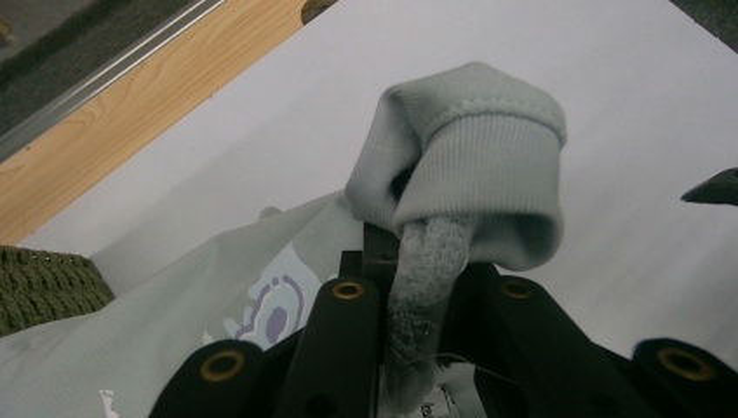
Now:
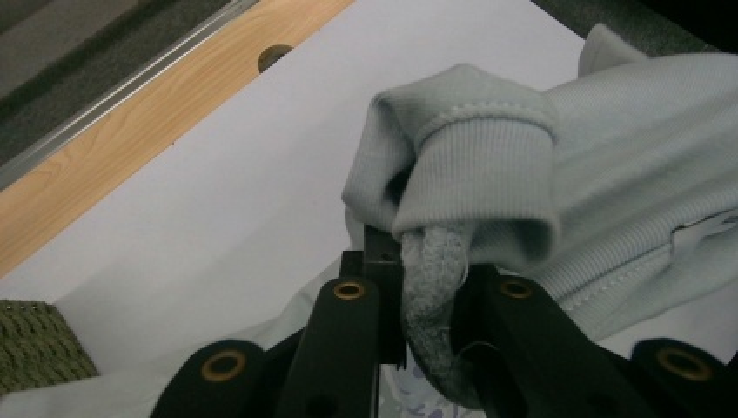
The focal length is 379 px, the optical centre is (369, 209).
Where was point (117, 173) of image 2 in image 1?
[152, 126]
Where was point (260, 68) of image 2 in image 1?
[303, 20]
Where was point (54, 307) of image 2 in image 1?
[91, 261]
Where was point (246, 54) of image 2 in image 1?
[288, 3]
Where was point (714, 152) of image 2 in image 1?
out of view
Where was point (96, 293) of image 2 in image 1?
[132, 249]
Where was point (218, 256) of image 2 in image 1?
[257, 219]
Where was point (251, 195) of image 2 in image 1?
[293, 156]
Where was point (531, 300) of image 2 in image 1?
on the gripper
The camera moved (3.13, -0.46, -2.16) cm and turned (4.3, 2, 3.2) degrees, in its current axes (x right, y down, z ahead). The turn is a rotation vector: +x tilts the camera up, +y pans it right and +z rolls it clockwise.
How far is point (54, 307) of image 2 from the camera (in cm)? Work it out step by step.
Same point in image 1: (91, 261)
Lens distortion: small
Corrected for the turn = (91, 261) rotated by (-4.3, -2, -3.2) degrees = (70, 309)
Disparity in x = 70 - 54 = 16 px
Pixels from centre = 70 - 369 = -299 px
Depth = (focal length · move right - pixels from centre · move ahead) / disparity = (379 · 3.13 - (-299) · (-2.16)) / 16 = (1186.27 - 645.84) / 16 = 540.43 / 16 = 33.8 cm
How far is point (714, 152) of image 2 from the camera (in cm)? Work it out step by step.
Same point in image 1: out of view, so can't triangulate
Depth by eye ≈ 9.0 cm
